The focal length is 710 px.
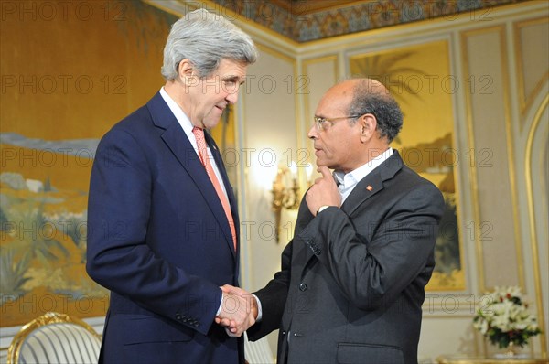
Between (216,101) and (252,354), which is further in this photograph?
(252,354)

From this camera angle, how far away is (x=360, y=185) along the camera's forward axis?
2561 millimetres

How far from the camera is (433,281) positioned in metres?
7.30

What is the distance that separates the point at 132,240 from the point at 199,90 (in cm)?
61

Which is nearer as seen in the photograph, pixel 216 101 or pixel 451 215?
pixel 216 101

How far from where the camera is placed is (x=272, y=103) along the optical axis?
764 centimetres

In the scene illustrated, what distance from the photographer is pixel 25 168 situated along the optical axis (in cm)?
452

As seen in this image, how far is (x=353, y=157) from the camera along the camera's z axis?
8.65 ft

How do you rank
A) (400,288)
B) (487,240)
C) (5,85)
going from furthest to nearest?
1. (487,240)
2. (5,85)
3. (400,288)

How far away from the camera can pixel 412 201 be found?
2.40 m

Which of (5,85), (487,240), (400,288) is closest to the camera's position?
(400,288)

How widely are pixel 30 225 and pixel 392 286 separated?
2946 mm

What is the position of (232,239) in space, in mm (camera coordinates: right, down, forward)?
(-144, 197, 2455)

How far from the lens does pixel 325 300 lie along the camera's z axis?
2438 millimetres

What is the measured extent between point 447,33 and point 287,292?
540 cm

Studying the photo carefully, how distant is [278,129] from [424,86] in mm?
1611

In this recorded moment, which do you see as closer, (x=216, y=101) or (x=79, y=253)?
(x=216, y=101)

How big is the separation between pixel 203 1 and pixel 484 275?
3822 millimetres

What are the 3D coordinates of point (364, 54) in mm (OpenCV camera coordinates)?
(1002, -1420, 7914)

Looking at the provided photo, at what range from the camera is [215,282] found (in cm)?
238

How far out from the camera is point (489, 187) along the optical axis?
713 cm

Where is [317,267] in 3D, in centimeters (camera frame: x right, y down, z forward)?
(15, 30, 252)

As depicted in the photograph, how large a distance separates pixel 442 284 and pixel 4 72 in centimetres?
470
